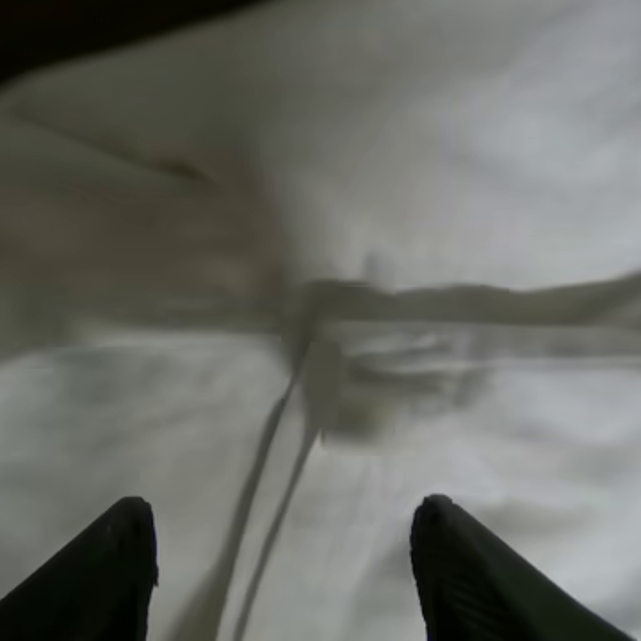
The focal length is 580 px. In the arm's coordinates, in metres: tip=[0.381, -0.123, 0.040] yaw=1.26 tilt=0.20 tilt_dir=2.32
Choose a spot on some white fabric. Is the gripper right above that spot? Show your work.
White fabric: at (22, 275)
Going straight down, the gripper lands at: (263, 410)
Offset right in the image ≈ -0.051 m
Offset up in the image ≈ 0.033 m
Image right, in the arm's axes = (cos(yaw), sin(yaw)) = (cos(1.26), sin(1.26)) = (0.306, 0.952)
Image up, in the arm's axes = (-sin(yaw), cos(yaw)) = (-0.952, 0.306)
Move = offset right × image right + offset up × image up = -0.051 × (0.306, 0.952) + 0.033 × (-0.952, 0.306) = (-0.047, -0.038) m
Goal = tip + move = (0.381, -0.123) + (-0.047, -0.038) = (0.334, -0.161) m
Length of the move = √((-0.047)² + (-0.038)²) = 0.060 m
Lined up (within 0.02 m)? 0.060 ≥ 0.02, so no
